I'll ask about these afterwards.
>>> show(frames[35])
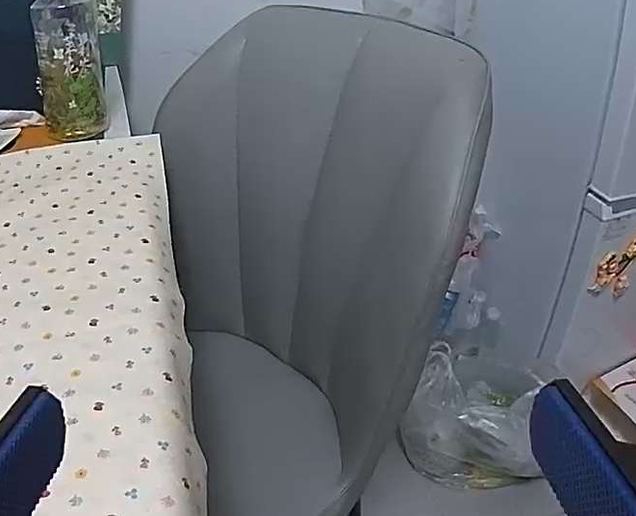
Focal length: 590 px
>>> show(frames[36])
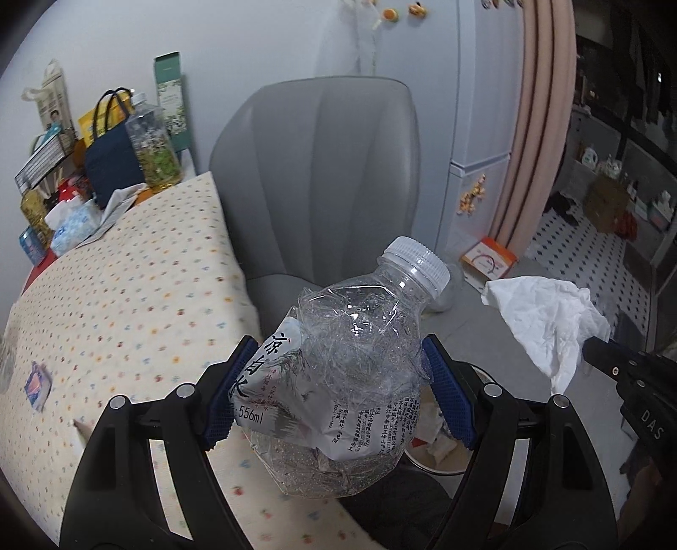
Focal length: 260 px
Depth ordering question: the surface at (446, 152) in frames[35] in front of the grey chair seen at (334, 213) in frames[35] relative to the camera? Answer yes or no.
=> yes
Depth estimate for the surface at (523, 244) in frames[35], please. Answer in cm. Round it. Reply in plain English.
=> From the lens, the surface at (523, 244) in frames[35] is about 120 cm away.
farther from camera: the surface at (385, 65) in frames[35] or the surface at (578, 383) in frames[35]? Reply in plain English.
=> Of the surface at (385, 65) in frames[35] and the surface at (578, 383) in frames[35], the more distant from the viewpoint is the surface at (578, 383) in frames[35].
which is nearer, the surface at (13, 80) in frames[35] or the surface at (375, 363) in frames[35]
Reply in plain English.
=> Of the surface at (13, 80) in frames[35] and the surface at (375, 363) in frames[35], nearest the camera position is the surface at (375, 363) in frames[35].
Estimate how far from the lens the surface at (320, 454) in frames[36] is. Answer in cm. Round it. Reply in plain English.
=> From the lens, the surface at (320, 454) in frames[36] is about 8 cm away.
